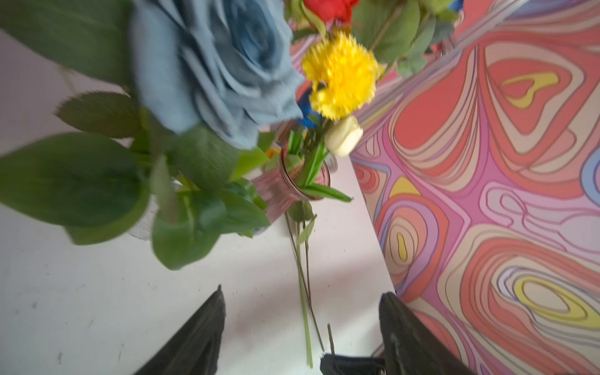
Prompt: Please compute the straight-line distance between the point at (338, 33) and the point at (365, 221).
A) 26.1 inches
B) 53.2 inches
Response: A

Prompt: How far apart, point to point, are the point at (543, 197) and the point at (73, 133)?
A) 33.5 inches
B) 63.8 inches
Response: A

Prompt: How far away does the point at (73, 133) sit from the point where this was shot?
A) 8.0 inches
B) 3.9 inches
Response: B

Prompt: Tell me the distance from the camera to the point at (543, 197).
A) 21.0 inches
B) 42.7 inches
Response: A

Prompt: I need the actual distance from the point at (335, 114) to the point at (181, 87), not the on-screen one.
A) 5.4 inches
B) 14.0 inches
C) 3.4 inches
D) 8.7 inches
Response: A

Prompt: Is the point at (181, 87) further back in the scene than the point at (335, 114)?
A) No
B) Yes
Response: A

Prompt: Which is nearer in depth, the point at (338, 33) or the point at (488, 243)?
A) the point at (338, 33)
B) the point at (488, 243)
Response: A

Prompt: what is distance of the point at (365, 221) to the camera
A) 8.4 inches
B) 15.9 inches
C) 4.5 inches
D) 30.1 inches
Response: D

